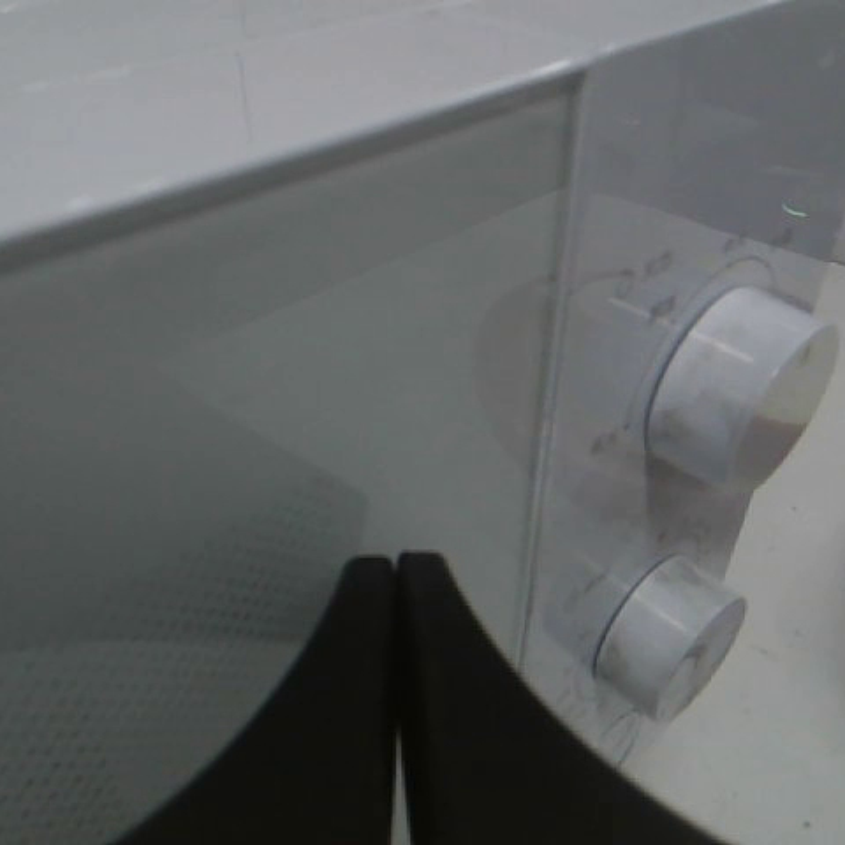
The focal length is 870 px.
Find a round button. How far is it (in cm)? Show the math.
Position in the image: (666, 641)
Edge pixels: (625, 696), (714, 578)
Apparent size = sqrt((714 - 625)^2 + (696 - 578)^2) = 148 px
Physical size: about 3.5 cm
Depth = focal length * physical size / apparent size = 870 * 3.5 / 148 = 20.6 cm
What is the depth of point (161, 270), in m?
0.081
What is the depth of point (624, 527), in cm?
18.5
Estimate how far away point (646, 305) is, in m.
0.147
